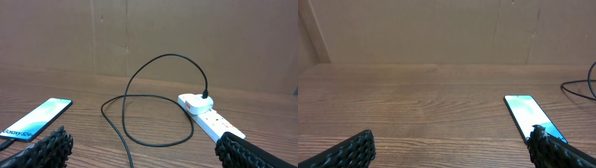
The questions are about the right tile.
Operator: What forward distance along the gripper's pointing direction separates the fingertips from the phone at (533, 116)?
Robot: The forward offset of the phone at (533, 116) from the gripper's fingertips along the approach axis is 20.2 cm.
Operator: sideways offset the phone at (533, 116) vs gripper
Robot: Laterally, the phone at (533, 116) lies away from the gripper tips by 19.3 cm right.
